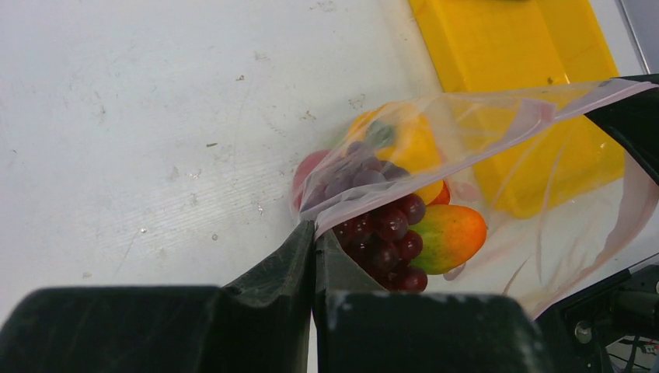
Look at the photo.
Query: Let me know the depth of the surface at (556, 45). Reply in plain English.
Result: About 52.7 cm.
Query: Would you say the surface at (276, 28) lies more than 18 cm from where the camera is?
Result: Yes
Query: What is the depth value of the surface at (438, 242)? Reply in plain English.
Result: The depth is 25.4 cm.
